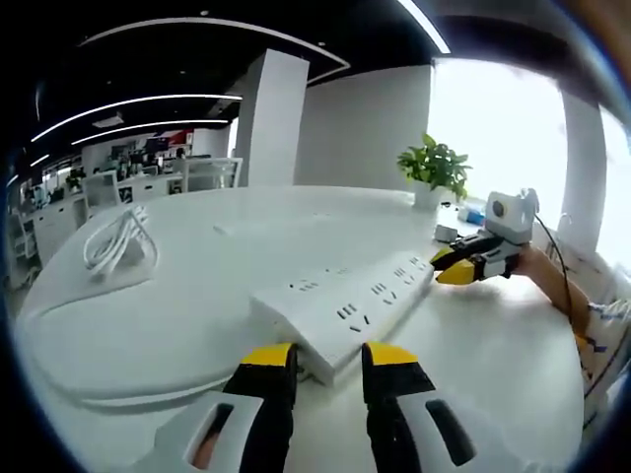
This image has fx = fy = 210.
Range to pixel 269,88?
roughly 1.87 m

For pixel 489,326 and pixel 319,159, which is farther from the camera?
pixel 319,159

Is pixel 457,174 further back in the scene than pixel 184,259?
yes

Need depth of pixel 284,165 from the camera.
roughly 2.41 m

